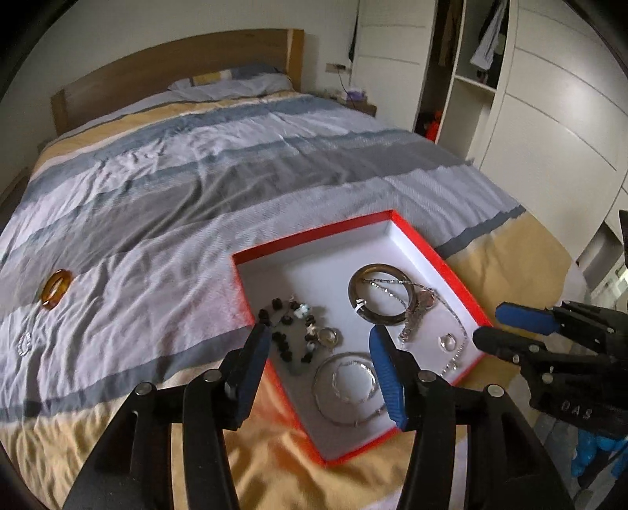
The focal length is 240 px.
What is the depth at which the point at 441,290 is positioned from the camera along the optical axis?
0.255 m

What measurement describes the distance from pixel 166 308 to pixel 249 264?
0.103 metres

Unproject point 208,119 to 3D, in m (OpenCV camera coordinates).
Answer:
(-0.432, -0.578, 0.740)

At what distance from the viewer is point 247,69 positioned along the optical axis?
1117 mm

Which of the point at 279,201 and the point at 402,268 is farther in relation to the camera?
the point at 279,201

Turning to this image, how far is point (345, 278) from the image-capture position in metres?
0.264

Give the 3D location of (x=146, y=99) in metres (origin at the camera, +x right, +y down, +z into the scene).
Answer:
(-0.952, -0.927, 0.831)

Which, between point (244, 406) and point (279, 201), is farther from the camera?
point (279, 201)

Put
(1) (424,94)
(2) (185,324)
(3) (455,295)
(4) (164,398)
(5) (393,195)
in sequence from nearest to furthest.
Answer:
(4) (164,398) → (2) (185,324) → (3) (455,295) → (5) (393,195) → (1) (424,94)

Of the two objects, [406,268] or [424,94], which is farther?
[424,94]

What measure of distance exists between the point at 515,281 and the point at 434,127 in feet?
4.775

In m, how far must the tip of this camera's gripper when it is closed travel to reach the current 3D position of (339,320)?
0.105

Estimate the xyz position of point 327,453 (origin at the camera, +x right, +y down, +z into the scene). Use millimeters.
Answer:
(6, 145, 148)

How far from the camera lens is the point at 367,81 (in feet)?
4.766

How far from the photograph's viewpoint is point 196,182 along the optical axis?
0.384 meters

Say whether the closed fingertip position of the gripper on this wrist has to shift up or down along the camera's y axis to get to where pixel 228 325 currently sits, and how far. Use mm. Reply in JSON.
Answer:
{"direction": "down", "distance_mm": 21}

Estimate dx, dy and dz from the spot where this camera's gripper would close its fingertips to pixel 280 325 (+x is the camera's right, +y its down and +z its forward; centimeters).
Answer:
(-3.6, 1.9, 9.1)

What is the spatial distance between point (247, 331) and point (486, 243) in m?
0.362

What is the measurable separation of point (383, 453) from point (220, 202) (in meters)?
0.375

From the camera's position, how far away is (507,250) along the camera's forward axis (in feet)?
1.036

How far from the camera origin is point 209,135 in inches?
22.91

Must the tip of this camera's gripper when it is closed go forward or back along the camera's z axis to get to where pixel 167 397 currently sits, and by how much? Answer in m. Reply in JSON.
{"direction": "back", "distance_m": 0.068}

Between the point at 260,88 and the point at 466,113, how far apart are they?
1.342m

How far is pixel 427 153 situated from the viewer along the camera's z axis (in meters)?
0.546

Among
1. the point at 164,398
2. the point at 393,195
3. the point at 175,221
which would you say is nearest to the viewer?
the point at 164,398

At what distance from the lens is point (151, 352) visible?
0.180 meters

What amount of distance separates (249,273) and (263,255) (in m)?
0.024
